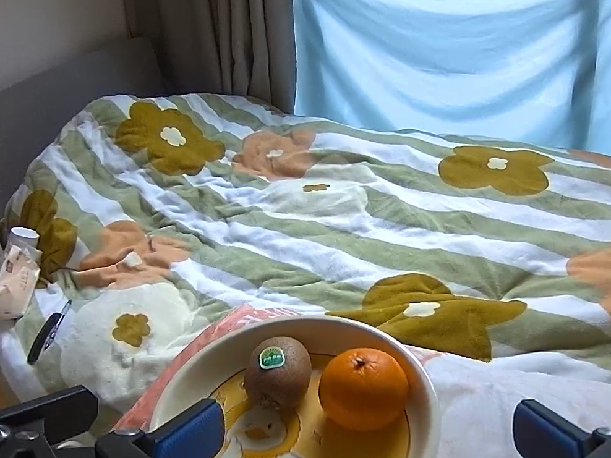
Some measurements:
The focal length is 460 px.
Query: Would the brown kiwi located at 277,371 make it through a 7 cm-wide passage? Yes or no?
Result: Yes.
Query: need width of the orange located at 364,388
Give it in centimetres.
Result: A grasp on the orange located at 364,388 requires a jaw opening of about 6.1 cm.
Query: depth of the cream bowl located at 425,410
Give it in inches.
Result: From where the picture was taken, the cream bowl located at 425,410 is about 11.7 in away.
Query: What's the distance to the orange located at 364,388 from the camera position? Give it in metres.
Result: Seen from the camera, the orange located at 364,388 lies at a depth of 0.295 m.
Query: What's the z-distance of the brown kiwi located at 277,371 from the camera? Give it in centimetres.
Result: The brown kiwi located at 277,371 lies at roughly 32.2 cm from the camera.
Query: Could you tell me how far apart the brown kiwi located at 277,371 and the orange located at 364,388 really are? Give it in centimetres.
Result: In the real scene, the brown kiwi located at 277,371 and the orange located at 364,388 are separated by 6.7 cm, point to point.
